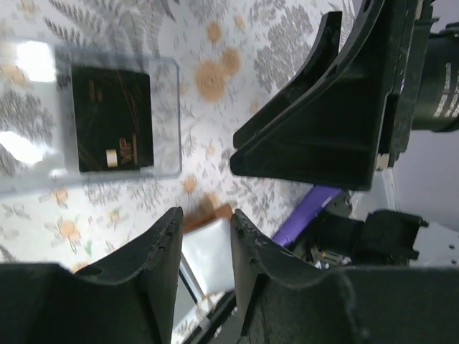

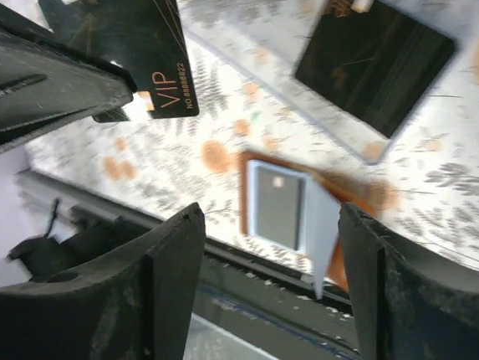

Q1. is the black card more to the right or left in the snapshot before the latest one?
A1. left

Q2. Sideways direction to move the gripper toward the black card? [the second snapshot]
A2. right

